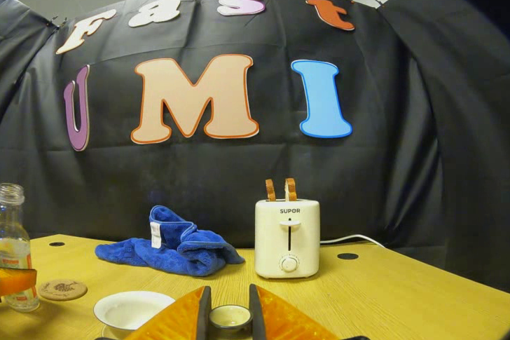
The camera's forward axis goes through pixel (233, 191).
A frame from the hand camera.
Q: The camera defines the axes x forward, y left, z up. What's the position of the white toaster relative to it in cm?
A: (38.8, -9.6, -9.4)
